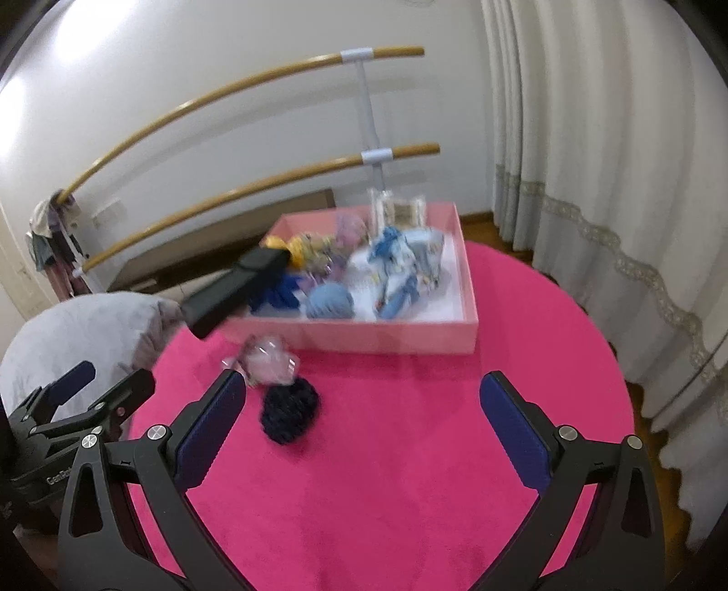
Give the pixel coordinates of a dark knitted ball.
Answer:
(289, 416)

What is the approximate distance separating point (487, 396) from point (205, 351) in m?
0.329

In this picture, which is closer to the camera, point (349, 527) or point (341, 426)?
point (349, 527)

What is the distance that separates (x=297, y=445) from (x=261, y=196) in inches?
57.35

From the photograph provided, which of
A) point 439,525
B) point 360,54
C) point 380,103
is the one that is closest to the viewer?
point 439,525

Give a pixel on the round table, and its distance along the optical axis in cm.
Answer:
(410, 478), 17.8 cm

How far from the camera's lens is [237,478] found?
0.623ft

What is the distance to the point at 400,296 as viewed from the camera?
289 mm

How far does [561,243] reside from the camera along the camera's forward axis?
1.045m

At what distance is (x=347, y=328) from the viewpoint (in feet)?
0.828

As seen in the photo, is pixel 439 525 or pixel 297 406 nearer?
pixel 439 525

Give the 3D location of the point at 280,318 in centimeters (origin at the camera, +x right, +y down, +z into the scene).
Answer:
(-9.7, 2.9, 32.6)

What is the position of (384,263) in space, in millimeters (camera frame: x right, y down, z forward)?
(26, -33, 307)

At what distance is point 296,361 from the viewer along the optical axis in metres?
0.260

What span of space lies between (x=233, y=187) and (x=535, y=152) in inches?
60.24

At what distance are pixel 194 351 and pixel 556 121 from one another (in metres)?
1.329

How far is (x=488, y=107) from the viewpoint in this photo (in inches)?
48.86

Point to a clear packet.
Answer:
(269,359)

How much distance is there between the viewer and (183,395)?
0.869ft

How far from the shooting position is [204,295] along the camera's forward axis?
10.85 inches
